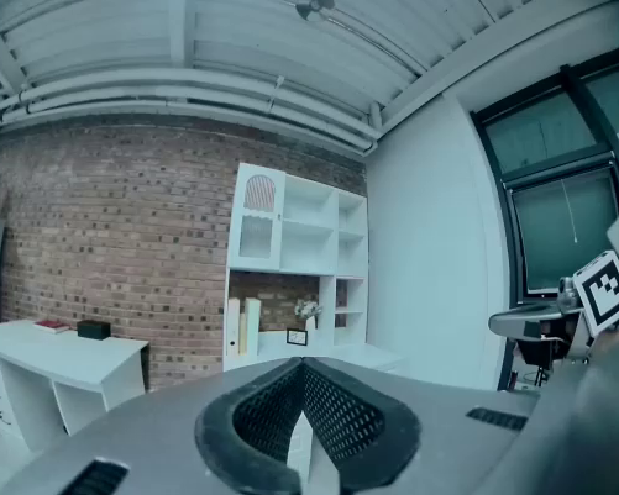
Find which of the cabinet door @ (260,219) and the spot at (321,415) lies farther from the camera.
That's the cabinet door @ (260,219).

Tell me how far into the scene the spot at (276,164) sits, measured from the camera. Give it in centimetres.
Somewhere near 154.8 centimetres.

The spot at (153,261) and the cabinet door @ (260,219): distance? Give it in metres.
Estimated: 0.785 metres.

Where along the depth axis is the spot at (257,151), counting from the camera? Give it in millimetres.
I'd say 1496 millimetres.

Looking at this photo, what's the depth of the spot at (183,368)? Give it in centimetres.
Roughly 96.5 centimetres.

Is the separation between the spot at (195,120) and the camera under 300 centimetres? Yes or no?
yes

